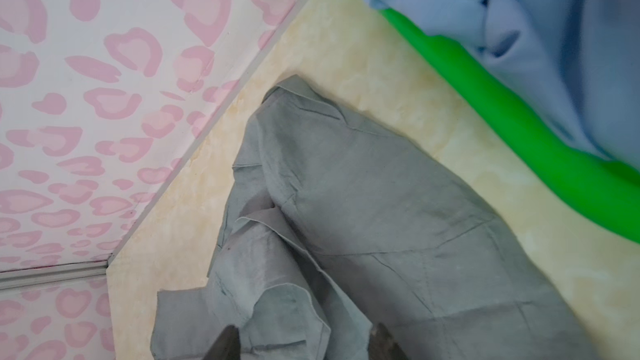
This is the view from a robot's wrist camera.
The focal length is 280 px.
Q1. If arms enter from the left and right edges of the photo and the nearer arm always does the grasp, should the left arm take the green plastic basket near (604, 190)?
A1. No.

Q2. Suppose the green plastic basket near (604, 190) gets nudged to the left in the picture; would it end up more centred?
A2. Yes.

